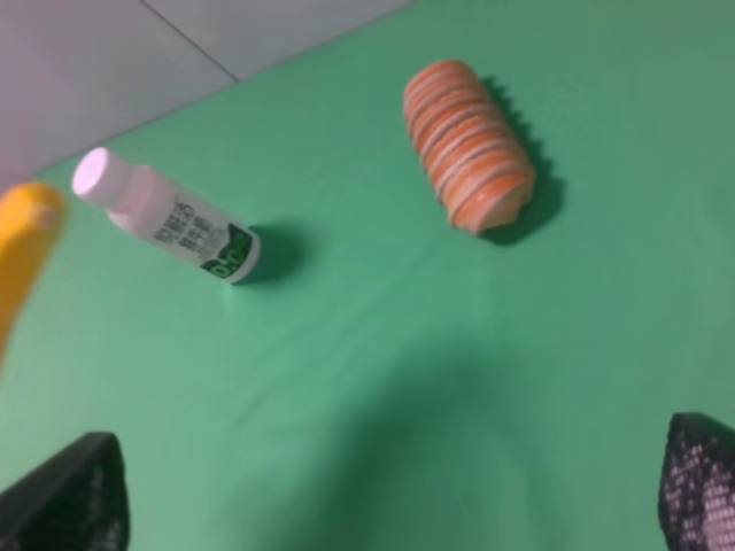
I wonder if the point at (211,458) is further away from the camera than the point at (157,93).

no

camera to the point at (187,389) distance pls
Reply in plain English.

It's 0.569 m away.

Tell me the distance between the point at (157,93) and the point at (704,277). Reply in plain English.

Close to 0.587 m.

Depth of the point at (376,277) from the viewer? Reply in plain English.

Somewhere near 0.503 m.

Going by depth from the camera, is the point at (704,277) the nearer one relative to the point at (263,176)?

yes

please estimate depth for the point at (285,286)
Reply in plain English.

The camera is 0.553 m from the point at (285,286).

